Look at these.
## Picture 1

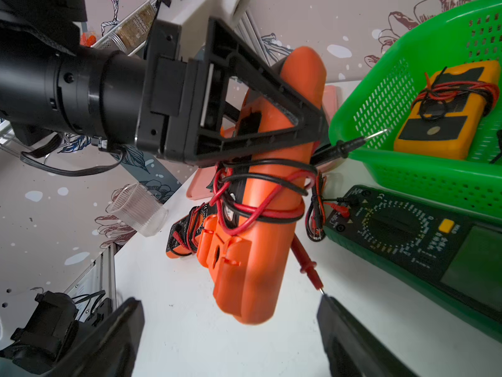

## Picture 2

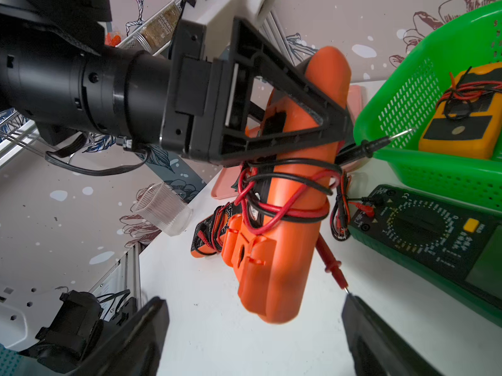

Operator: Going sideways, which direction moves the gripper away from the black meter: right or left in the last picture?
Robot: left
